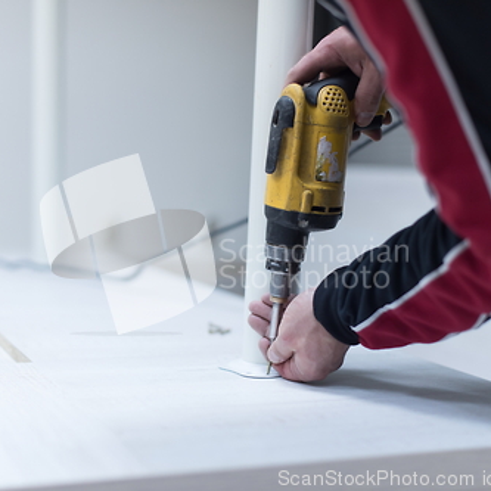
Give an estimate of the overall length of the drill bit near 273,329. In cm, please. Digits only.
7.9
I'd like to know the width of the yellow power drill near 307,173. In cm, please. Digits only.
8.3
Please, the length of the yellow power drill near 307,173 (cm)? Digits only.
31.1
